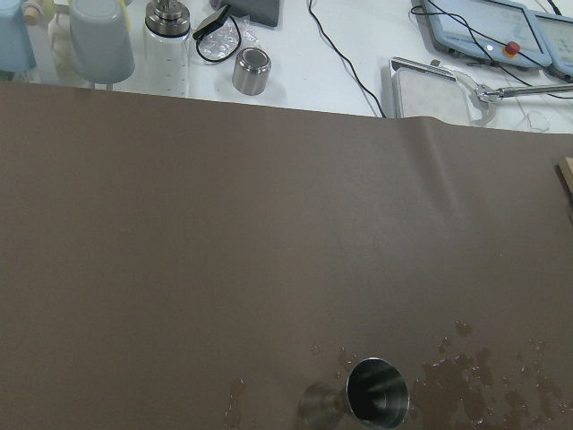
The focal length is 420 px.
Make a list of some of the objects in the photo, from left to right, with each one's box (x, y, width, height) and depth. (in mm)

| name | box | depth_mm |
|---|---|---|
| light blue cup | [0, 0, 36, 73] | 475 |
| light blue cup | [70, 0, 64, 84] | 484 |
| clear glass bottle | [143, 0, 48, 97] | 485 |
| clear plastic container | [144, 26, 46, 71] | 514 |
| clear plastic bag | [199, 16, 62, 43] | 716 |
| silver metal cap | [233, 47, 38, 48] | 650 |
| metal jigger | [300, 357, 109, 73] | 313 |

